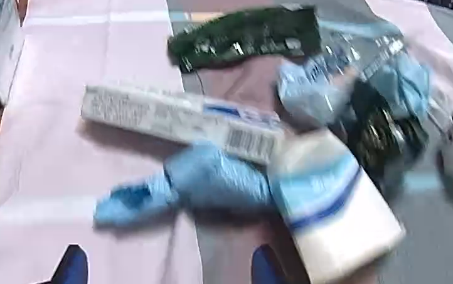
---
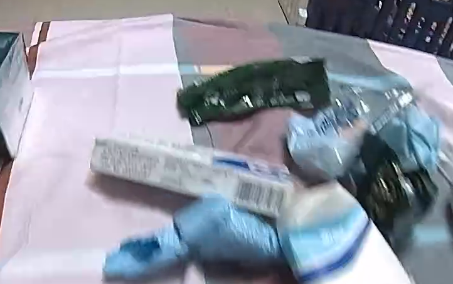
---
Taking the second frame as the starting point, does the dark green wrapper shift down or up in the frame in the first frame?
Up.
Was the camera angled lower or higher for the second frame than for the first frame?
Higher.
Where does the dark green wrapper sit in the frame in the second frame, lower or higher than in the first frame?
Lower.
